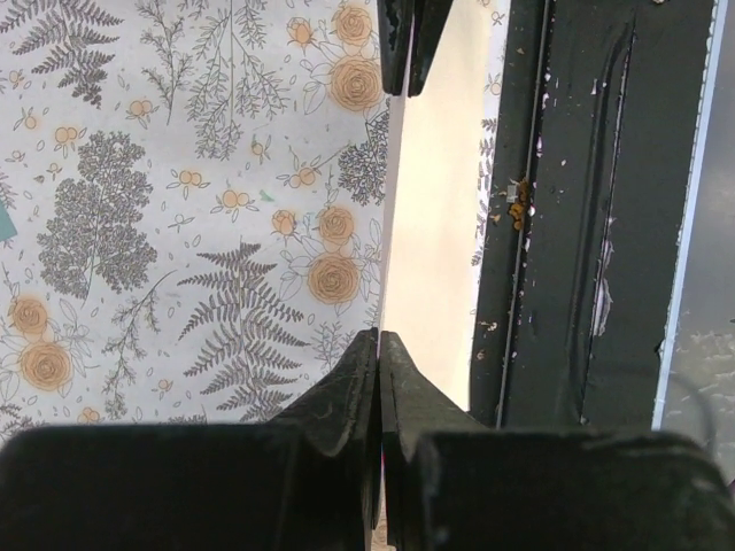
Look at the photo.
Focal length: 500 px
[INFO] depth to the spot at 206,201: 379 mm
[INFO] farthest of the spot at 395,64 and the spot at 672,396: the spot at 672,396
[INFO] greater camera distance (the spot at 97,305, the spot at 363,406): the spot at 97,305
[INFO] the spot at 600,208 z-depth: 374 mm
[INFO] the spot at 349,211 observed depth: 379 mm
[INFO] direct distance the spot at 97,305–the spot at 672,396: 463 mm
